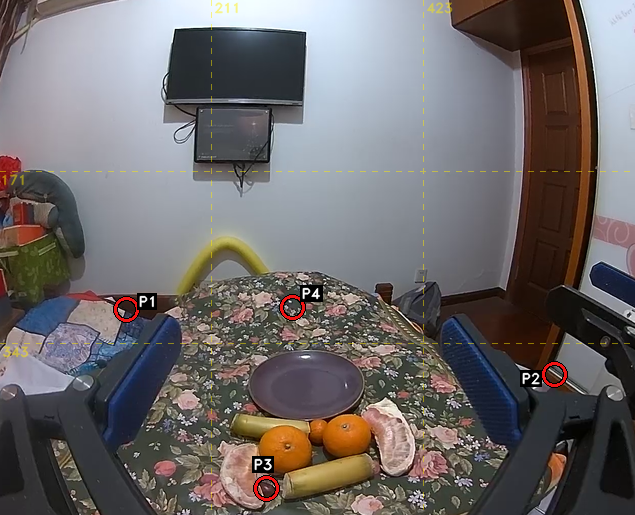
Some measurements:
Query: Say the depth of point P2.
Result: I'd estimate 1139 millimeters.
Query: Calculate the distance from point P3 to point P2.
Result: Somewhere around 1525 millimeters.
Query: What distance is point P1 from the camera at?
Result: Maybe 1017 millimeters.
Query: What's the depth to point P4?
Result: I'd say 850 millimeters.
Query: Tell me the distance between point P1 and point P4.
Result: It comes to 673 millimeters.
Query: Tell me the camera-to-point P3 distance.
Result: It's about 292 millimeters away.
